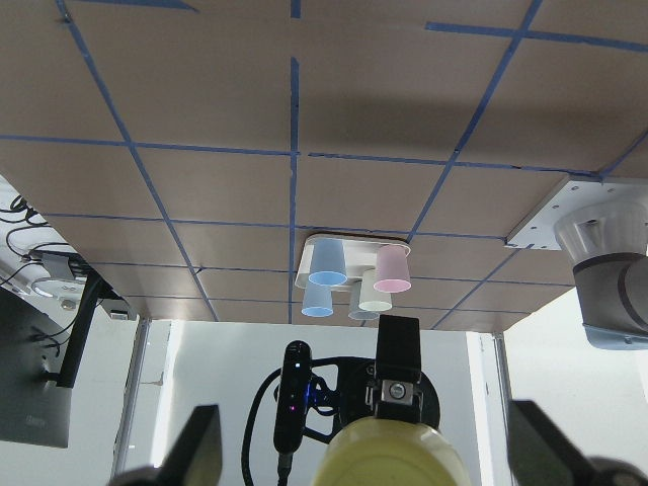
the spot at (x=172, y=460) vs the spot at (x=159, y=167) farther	the spot at (x=159, y=167)
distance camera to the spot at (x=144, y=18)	0.495 meters
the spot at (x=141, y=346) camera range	1.517 meters
